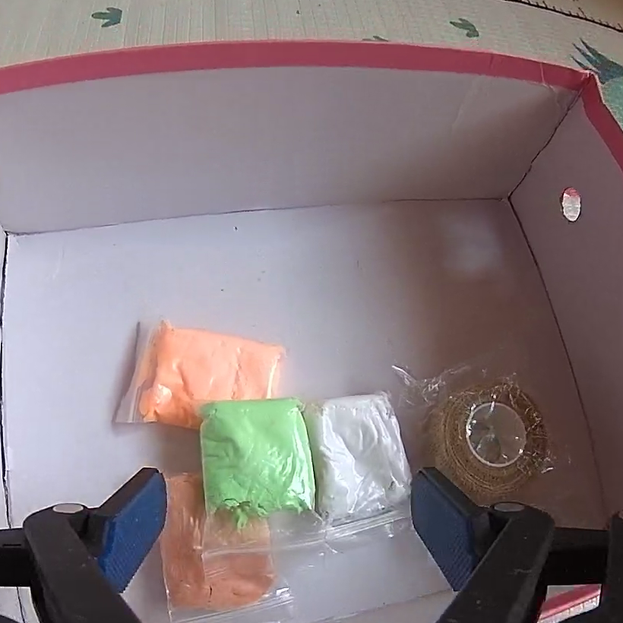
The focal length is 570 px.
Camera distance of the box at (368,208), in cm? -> 29.1 cm
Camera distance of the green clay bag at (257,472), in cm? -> 20.5 cm
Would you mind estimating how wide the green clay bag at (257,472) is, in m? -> 0.042 m
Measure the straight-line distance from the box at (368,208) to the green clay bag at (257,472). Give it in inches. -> 6.1 in
